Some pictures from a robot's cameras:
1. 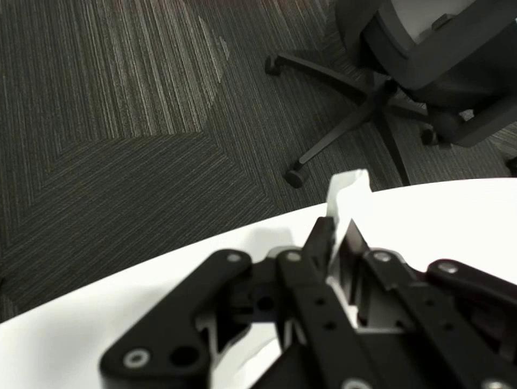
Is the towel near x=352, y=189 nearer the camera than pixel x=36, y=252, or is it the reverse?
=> towel near x=352, y=189
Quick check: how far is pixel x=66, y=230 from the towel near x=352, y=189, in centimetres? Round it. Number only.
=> 89
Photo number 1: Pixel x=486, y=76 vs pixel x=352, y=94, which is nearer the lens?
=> pixel x=486, y=76
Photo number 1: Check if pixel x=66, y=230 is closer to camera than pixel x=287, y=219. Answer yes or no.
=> no
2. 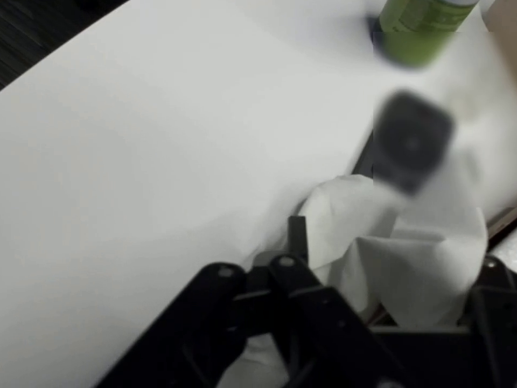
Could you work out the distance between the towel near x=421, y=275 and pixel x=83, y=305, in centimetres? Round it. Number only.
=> 14
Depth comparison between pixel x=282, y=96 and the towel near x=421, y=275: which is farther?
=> pixel x=282, y=96
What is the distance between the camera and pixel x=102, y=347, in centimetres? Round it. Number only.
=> 17
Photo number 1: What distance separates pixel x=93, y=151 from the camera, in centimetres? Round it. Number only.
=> 102
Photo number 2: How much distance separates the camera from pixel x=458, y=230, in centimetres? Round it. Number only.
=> 14
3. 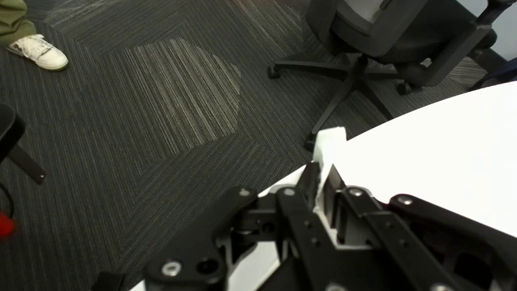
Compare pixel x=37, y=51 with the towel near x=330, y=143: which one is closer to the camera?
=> towel near x=330, y=143
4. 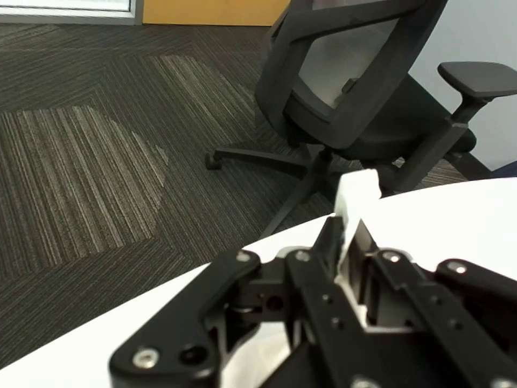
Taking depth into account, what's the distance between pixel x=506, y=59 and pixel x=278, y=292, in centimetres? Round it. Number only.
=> 183
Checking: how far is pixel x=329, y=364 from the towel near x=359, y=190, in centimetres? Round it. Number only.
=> 11
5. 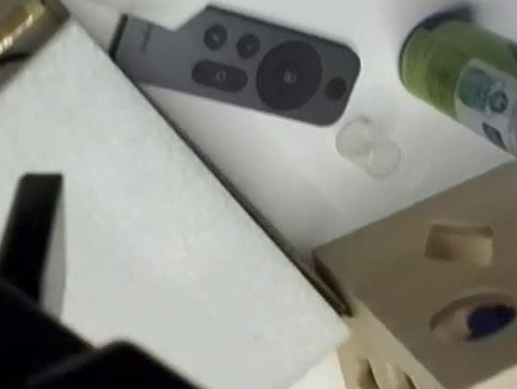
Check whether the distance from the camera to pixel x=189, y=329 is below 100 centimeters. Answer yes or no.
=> yes
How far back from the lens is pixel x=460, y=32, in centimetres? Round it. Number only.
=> 52
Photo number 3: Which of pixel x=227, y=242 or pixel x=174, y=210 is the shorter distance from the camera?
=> pixel x=227, y=242
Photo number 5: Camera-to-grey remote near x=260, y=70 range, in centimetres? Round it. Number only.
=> 50
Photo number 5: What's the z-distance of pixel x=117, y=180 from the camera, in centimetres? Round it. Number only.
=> 44
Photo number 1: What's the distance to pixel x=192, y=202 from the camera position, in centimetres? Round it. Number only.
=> 105
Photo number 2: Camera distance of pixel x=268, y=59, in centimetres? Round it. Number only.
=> 25
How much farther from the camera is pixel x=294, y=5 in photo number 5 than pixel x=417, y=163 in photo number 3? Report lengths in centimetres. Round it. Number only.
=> 24
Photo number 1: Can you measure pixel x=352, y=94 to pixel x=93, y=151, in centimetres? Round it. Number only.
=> 79
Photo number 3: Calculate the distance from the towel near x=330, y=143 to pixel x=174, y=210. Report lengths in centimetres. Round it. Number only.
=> 88
